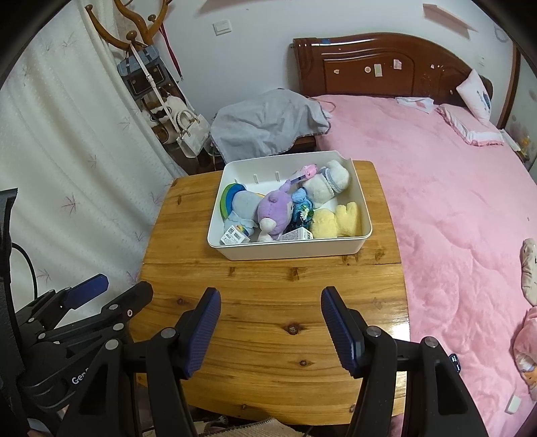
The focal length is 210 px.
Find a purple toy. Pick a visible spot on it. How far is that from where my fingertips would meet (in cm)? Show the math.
Where the fingertips would meet: pixel (272, 294), depth ≈ 12.9 cm
Purple toy: pixel (275, 210), depth ≈ 38.7 cm
Ahead = object depth − fingertip depth = 38.7 − 12.9 = 25.8 cm
Right of the fingertips ≈ 0.7 cm
Down from the fingertips ≈ -8.7 cm
Straight-line distance = √(ahead² + right² + down²) = √(25.8² + 0.7² + (-8.7)²) = 27.2 cm
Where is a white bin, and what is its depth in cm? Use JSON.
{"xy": [256, 173], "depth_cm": 52.2}
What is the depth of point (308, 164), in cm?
48.8
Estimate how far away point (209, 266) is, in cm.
45.9
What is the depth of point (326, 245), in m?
0.366
